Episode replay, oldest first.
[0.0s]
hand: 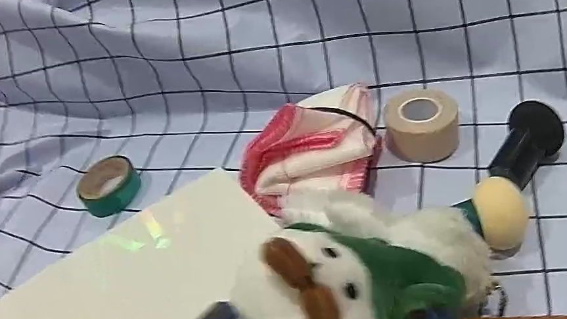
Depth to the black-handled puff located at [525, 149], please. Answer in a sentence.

The black-handled puff located at [525, 149] is at a depth of 27.0 cm.

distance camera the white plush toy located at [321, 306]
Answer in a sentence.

The distance from the camera to the white plush toy located at [321, 306] is 11.8 cm.

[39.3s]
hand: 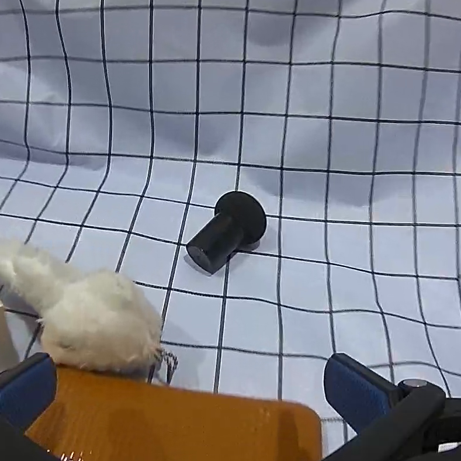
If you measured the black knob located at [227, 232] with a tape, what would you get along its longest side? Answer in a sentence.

Physically, the black knob located at [227, 232] is about 5.9 cm in length.

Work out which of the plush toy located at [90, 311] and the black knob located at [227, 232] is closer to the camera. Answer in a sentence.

Depth-wise, of the plush toy located at [90, 311] and the black knob located at [227, 232], the nearer is the plush toy.

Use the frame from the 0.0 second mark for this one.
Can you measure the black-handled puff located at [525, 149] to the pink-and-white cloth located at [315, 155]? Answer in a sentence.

From the black-handled puff located at [525, 149] to the pink-and-white cloth located at [315, 155] it is 12.1 cm.

